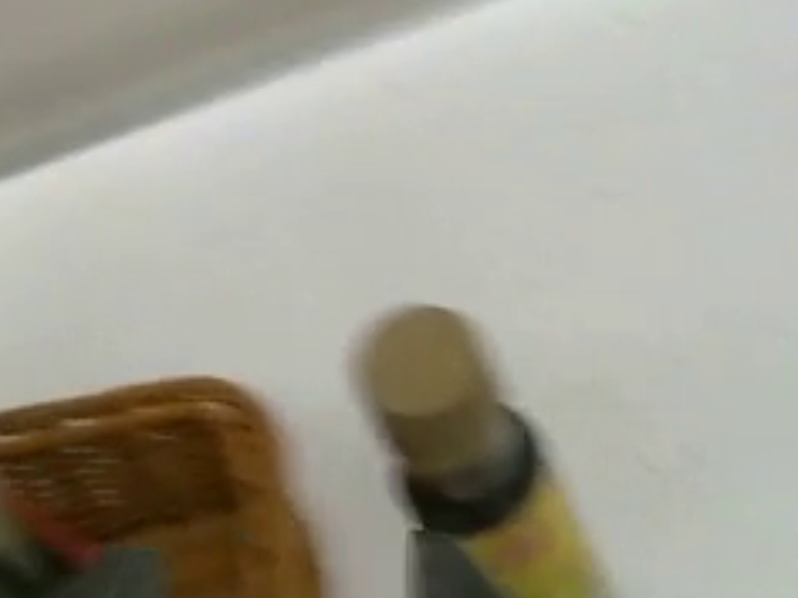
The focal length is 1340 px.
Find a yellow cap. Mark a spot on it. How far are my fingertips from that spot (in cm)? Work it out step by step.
Where the fingertips would meet: at (282, 569), depth: about 14.9 cm
Yellow cap: at (424, 359), depth: about 27.9 cm
Ahead = object depth - fingertip depth = 27.9 - 14.9 = 13.0 cm
Right of the fingertips: about 2.5 cm
Down from the fingertips: about -2.7 cm
Straight-line distance = sqrt(ahead^2 + right^2 + down^2) = sqrt(13.0^2 + 2.5^2 + (-2.7)^2) = 13.5 cm
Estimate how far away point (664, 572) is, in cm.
39.8
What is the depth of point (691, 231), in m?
0.456
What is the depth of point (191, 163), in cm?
55.0
